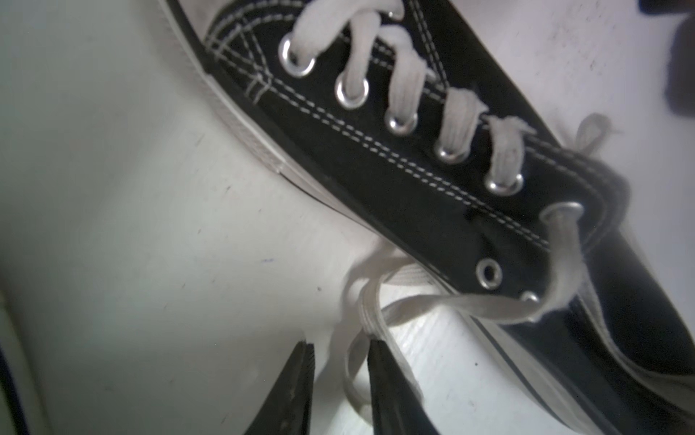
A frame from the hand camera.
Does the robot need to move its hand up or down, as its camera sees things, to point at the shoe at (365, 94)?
Up
